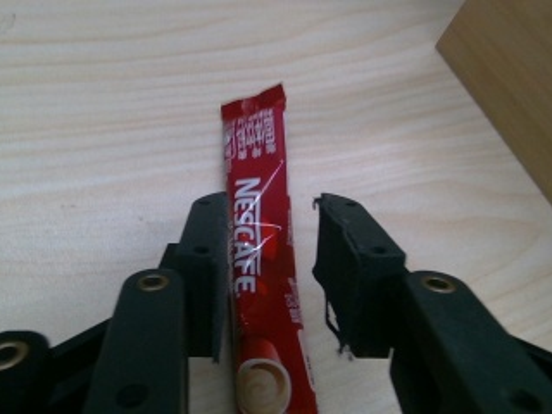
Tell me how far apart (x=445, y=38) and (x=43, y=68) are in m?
0.185

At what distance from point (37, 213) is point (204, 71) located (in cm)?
8.9

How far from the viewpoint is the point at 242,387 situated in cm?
9.5

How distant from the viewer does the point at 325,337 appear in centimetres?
11.4

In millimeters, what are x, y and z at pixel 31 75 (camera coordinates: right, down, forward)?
(-98, -53, 140)

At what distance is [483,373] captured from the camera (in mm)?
51

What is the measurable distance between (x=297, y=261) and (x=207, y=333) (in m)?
0.053

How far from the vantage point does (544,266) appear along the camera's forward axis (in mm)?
143

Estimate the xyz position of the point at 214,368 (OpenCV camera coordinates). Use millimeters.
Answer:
(-17, 45, 102)

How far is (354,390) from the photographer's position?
0.109m

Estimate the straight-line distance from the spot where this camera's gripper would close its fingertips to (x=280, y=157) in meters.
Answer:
0.029

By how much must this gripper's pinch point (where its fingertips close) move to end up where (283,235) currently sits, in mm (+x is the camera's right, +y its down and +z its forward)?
(2, 3, 6)

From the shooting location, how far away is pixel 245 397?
0.312 ft

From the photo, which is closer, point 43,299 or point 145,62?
point 43,299

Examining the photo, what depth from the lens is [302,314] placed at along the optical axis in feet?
0.381

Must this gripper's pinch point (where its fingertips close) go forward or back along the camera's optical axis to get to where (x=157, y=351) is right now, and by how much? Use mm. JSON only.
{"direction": "back", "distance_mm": 61}

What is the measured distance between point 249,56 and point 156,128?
0.195 ft

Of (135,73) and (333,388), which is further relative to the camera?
(135,73)

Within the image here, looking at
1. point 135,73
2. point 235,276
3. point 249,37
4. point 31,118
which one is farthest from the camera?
point 249,37

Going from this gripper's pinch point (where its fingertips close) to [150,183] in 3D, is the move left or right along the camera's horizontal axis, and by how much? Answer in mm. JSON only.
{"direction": "left", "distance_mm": 44}

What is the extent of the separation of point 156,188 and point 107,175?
1.8 cm

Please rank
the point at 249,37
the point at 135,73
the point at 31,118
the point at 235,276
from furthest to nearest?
the point at 249,37
the point at 135,73
the point at 31,118
the point at 235,276

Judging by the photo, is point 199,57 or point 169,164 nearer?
point 169,164

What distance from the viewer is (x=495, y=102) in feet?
0.566

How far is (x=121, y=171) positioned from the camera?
0.128m

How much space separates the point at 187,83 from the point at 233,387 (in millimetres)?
117

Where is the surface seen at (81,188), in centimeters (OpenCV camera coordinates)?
(-6.6, -0.6, 12.1)
